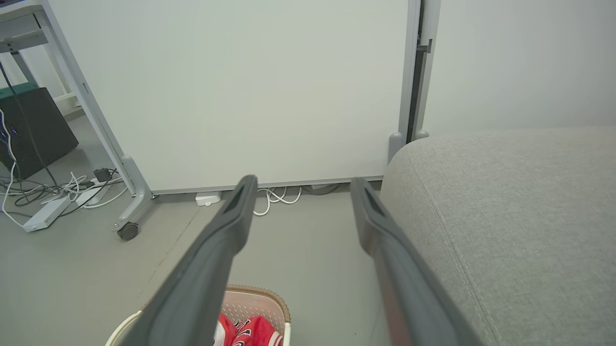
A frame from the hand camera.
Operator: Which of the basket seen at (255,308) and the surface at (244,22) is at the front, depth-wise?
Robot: The basket seen at (255,308)
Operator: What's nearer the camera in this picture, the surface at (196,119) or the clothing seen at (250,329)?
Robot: The clothing seen at (250,329)
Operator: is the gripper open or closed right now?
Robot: it's open, with a clear gap between the two fingers.
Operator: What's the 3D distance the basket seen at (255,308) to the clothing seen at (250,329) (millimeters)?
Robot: 53 mm
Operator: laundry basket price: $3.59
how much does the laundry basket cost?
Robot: the laundry basket costs $3.59.
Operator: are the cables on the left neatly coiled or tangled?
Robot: they're lying in a messy tangle on the floor.
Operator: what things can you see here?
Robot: there's a basket with something red and white in it, a grey padded piece of furniture, white panels on a wheeled frame, a dark box and some cables.
